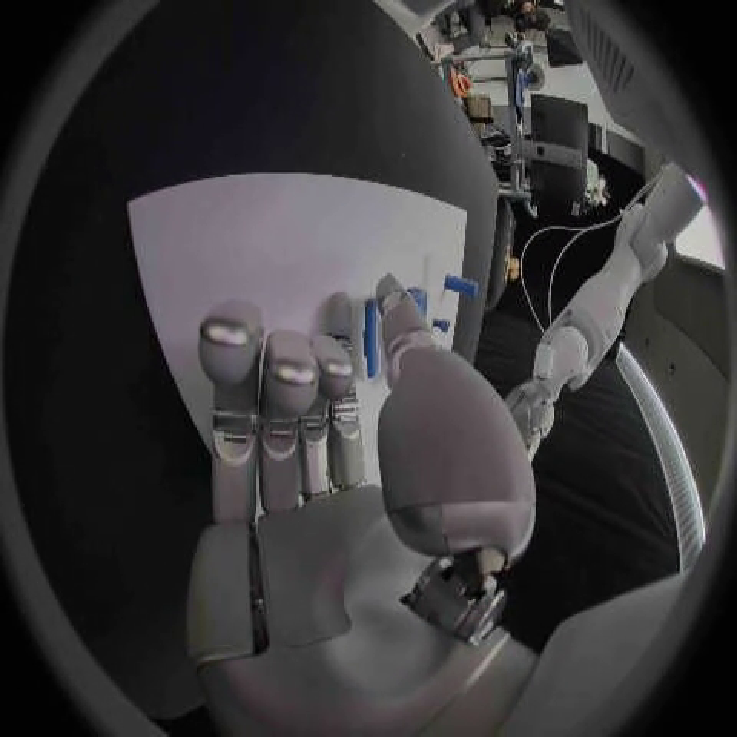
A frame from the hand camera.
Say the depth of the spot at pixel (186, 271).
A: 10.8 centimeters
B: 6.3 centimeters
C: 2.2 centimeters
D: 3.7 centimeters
B
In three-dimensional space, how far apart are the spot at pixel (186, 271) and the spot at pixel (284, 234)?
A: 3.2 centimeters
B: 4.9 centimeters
B
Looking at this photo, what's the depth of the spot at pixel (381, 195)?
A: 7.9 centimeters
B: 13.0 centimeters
B
